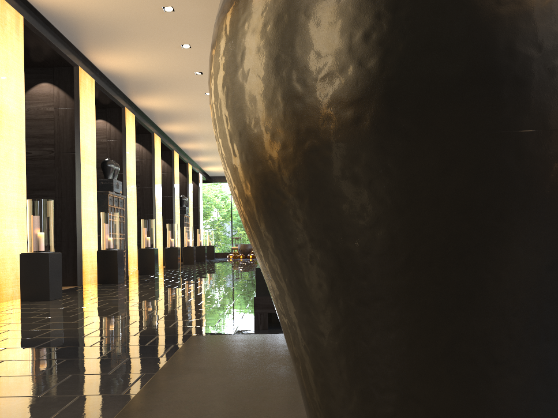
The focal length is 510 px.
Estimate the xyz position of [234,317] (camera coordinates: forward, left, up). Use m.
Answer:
(4.95, 0.44, -1.06)

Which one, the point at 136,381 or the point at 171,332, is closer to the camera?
the point at 136,381

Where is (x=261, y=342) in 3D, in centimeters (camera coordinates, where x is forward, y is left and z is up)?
(104, 4, -27)

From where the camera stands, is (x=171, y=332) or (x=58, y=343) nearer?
(x=58, y=343)

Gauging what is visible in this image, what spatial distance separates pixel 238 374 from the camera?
2.57ft

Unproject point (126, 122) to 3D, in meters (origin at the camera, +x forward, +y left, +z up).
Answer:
(12.84, 3.79, 2.15)

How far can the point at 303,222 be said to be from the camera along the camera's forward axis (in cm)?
26

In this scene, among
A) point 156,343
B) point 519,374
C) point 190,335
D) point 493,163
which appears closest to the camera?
point 493,163

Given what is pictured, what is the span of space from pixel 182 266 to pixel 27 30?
1007 cm

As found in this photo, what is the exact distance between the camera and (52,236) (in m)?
7.12

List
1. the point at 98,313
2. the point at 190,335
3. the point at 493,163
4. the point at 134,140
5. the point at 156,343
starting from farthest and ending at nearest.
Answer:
1. the point at 134,140
2. the point at 98,313
3. the point at 190,335
4. the point at 156,343
5. the point at 493,163

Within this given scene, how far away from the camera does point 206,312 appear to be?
212 inches

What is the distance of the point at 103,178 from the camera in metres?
12.6

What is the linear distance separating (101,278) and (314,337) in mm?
10196

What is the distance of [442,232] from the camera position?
223 millimetres

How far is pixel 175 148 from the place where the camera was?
62.2ft

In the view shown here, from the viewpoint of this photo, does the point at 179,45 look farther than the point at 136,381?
Yes

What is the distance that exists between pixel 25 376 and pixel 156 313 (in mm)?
2529

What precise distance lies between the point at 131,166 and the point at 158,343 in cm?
1012

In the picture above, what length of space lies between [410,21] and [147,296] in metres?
7.43

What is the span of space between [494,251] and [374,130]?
7cm

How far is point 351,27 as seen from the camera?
220 mm

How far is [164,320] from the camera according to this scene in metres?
4.85
